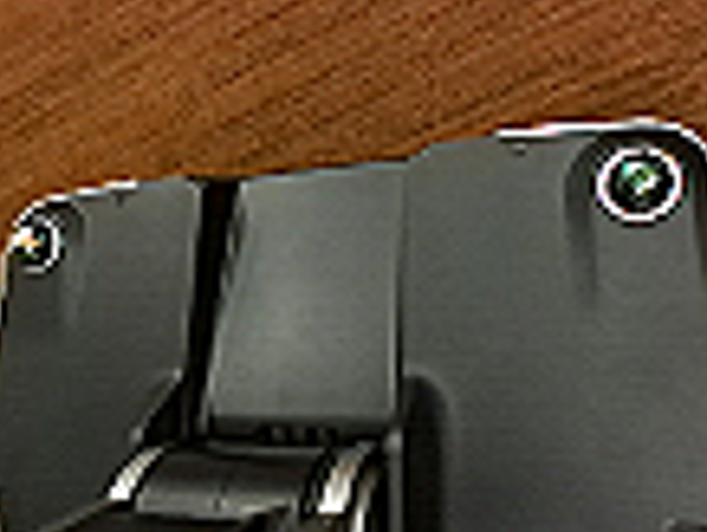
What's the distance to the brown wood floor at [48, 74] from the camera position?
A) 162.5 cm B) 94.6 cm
B

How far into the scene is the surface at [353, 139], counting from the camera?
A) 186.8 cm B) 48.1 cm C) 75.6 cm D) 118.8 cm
C

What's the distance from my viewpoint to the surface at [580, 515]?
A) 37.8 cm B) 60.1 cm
A

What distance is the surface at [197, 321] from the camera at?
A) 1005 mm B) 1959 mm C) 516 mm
C

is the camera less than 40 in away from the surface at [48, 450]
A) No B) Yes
B

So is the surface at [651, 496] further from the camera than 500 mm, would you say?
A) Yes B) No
B

